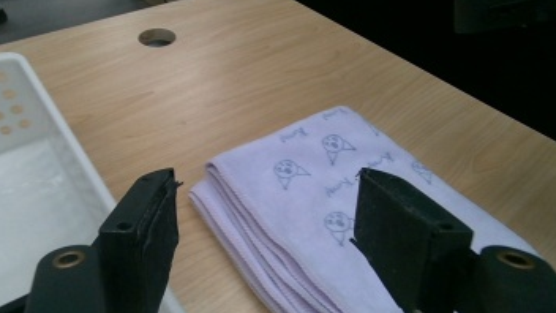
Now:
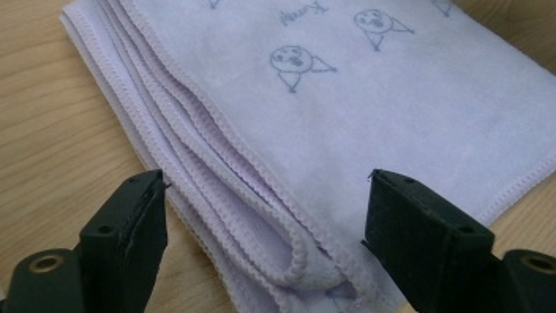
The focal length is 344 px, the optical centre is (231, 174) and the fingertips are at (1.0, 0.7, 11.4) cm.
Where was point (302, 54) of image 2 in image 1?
[343, 217]
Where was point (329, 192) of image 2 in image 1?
[372, 310]
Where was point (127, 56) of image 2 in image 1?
[239, 225]
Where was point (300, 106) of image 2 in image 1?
[347, 254]
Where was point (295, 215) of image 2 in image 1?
out of view
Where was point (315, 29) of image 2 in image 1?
[348, 198]
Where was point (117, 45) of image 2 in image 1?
[232, 217]
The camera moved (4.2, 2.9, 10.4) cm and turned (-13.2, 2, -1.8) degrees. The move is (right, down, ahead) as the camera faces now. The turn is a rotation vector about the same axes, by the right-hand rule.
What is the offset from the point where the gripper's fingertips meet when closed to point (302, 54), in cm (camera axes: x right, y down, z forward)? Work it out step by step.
Same point in image 1: (343, 217)
Lens distortion: small
Without the rotation = (343, 217) rotated by (13.2, -2, 1.8) degrees = (329, 141)
Parallax in y = 141 - 54 = 87 px
Pixels from centre = 141 - 174 = -33 px
Depth = (focal length · move down - pixels from centre · move ahead) / parallax = (344 · 2.9 - (-33) · 10.4) / 87 = (997.6 - (-343.2)) / 87 = 1340.8 / 87 = 15.4 cm
Right of the camera = (x - centre x) · depth / focal length = (302 - 231) · 15.4 / 344 = 3.2 cm
Down from the camera = (y - centre y) · depth / focal length = (54 - 174) · 15.4 / 344 = -5.4 cm
From the fingertips = (right, down, depth) - fingertips = (3.2, -5.4, 15.4) - (1.0, 0.7, 11.4) = (2.2, -6.1, 4.0) cm
Would closing now pinch that exact spot? no
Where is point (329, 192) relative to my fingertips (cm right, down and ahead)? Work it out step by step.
Same point in image 1: (372, 310)
Lens distortion: small
Without the rotation = (372, 310) rotated by (13.2, -2, 1.8) degrees = (347, 227)
Parallax in y = 227 - 192 = 35 px
Pixels from centre = 227 - 174 = 53 px
Depth = (focal length · move down - pixels from centre · move ahead) / parallax = (344 · 2.9 - 53 · 10.4) / 35 = (997.6 - 551.2) / 35 = 446.4 / 35 = 12.8 cm
Right of the camera = (x - centre x) · depth / focal length = (329 - 231) · 12.8 / 344 = 3.6 cm
Down from the camera = (y - centre y) · depth / focal length = (192 - 174) · 12.8 / 344 = 0.7 cm
From the fingertips = (right, down, depth) - fingertips = (3.6, 0.7, 12.8) - (1.0, 0.7, 11.4) = (2.6, 0.0, 1.4) cm
Would closing now pinch that exact spot? maybe
